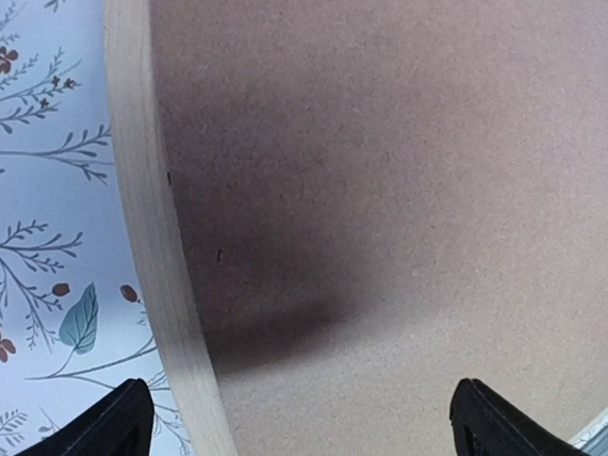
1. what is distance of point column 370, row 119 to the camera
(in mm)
130 millimeters
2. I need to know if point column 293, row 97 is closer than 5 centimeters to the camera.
Nope
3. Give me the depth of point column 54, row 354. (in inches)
5.0 inches
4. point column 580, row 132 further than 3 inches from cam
Yep
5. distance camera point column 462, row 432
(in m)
0.086 meters
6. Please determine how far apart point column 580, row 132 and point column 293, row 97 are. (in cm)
17.0 centimeters
